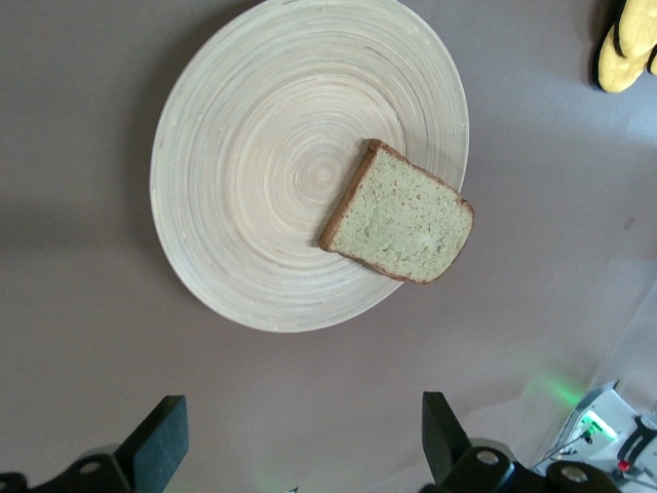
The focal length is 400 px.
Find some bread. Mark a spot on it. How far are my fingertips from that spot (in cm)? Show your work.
Where the fingertips would meet: at (306, 401), depth ≈ 16.4 cm
Bread: at (400, 221), depth ≈ 40.1 cm
Ahead = object depth - fingertip depth = 40.1 - 16.4 = 23.7 cm
Right of the fingertips ≈ 8.0 cm
Down from the fingertips ≈ -9.2 cm
Straight-line distance = √(ahead² + right² + down²) = √(23.7² + 8.0² + (-9.2)²) = 26.7 cm
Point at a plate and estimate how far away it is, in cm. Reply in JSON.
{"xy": [272, 113], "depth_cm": 32.5}
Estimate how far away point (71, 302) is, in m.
0.325
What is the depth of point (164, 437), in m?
0.130
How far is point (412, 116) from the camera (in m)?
0.380
